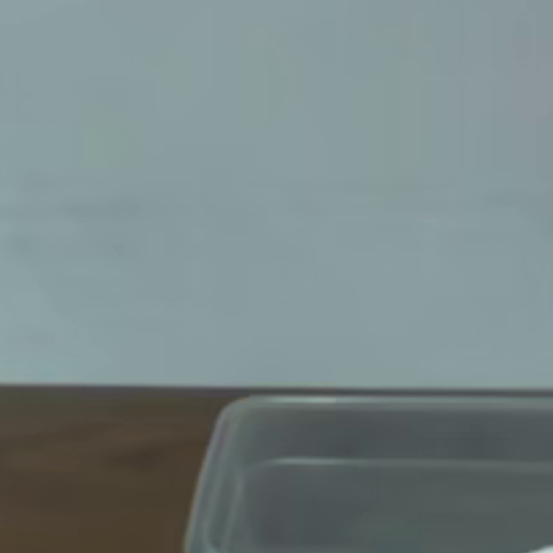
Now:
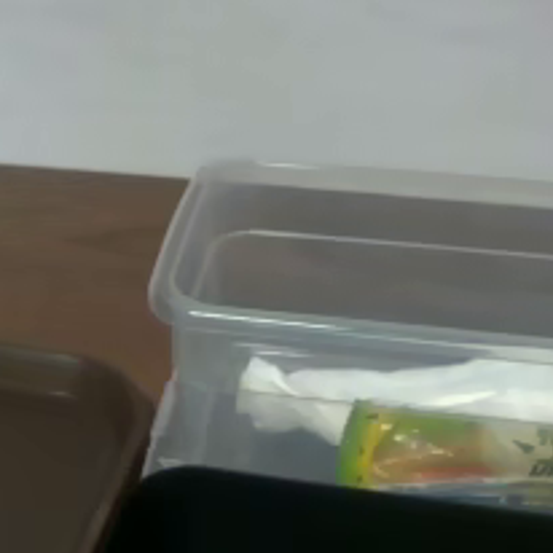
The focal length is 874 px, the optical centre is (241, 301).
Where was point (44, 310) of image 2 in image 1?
[89, 536]
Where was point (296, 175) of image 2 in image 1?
[313, 407]
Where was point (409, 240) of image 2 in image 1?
[423, 457]
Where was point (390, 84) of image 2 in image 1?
[397, 288]
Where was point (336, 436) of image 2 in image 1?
out of view
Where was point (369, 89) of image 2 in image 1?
[378, 295]
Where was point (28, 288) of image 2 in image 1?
[73, 514]
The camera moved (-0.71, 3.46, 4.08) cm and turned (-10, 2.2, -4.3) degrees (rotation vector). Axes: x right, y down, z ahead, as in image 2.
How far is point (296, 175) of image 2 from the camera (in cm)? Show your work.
Match in image 1: (313, 407)
Lens distortion: small
With the camera's turn undone = (313, 407) rotated by (10, -2.2, 4.3) degrees = (277, 258)
Parallax in y = 258 - 175 = 83 px
Pixels from centre = 258 - 301 = -43 px
Depth = (focal length * move down - pixels from centre * move ahead) / parallax = (874 * 3.46 - (-43) * 4.08) / 83 = (3024.04 - (-175.44)) / 83 = 3199.48 / 83 = 38.5 cm
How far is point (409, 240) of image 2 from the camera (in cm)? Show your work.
Match in image 1: (423, 457)
Lens distortion: small
With the camera's turn undone = (423, 457) rotated by (10, -2.2, 4.3) degrees = (379, 314)
Parallax in y = 314 - 240 = 74 px
Pixels from centre = 314 - 301 = 13 px
Depth = (focal length * move down - pixels from centre * move ahead) / parallax = (874 * 3.46 - 13 * 4.08) / 74 = (3024.04 - 53.04) / 74 = 2971 / 74 = 40.1 cm
